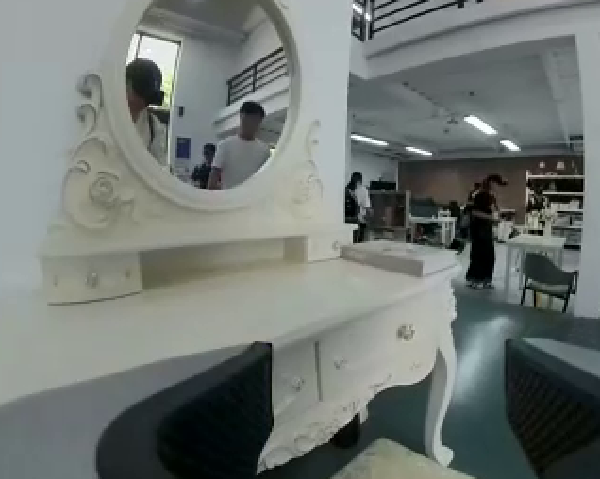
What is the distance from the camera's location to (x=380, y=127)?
4830 mm

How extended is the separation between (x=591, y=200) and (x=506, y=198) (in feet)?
13.063

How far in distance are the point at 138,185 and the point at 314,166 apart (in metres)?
0.483

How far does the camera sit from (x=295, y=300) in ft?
1.638

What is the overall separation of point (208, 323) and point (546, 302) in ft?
9.570

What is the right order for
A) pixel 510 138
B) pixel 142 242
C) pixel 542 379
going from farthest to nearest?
pixel 510 138, pixel 142 242, pixel 542 379

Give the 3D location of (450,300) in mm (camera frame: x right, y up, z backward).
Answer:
(388, -174, -680)

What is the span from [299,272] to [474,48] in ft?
8.875

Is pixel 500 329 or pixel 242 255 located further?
pixel 500 329

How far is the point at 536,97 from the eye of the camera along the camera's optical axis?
274.1 centimetres

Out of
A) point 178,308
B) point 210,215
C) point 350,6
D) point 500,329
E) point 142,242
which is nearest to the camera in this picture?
point 178,308

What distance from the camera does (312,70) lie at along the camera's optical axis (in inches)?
31.76

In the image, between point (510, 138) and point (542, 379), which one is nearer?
point (542, 379)

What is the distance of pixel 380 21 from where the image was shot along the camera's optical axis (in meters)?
2.965

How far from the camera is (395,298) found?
503 millimetres

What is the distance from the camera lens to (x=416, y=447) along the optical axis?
3.069ft

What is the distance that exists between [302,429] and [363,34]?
3852 mm

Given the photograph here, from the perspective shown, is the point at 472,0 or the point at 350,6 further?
the point at 472,0

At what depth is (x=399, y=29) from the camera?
98.79 inches

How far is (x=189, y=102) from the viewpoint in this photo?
0.658 metres

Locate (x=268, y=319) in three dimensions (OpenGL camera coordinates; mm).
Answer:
(-47, -117, -426)

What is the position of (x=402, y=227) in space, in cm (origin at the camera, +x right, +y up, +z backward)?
(152.4, 17.1, -407.3)

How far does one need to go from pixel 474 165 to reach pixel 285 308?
18.422ft
